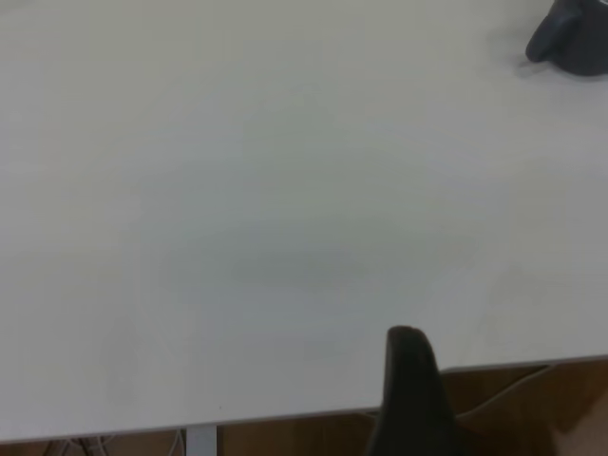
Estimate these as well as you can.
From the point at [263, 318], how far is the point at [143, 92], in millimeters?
267 millimeters
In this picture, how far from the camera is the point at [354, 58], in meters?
0.601 meters
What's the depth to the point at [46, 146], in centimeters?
56.4 centimeters
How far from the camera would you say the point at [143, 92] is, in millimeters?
588 millimeters
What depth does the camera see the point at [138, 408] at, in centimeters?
46.4 centimeters
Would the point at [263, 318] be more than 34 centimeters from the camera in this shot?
yes
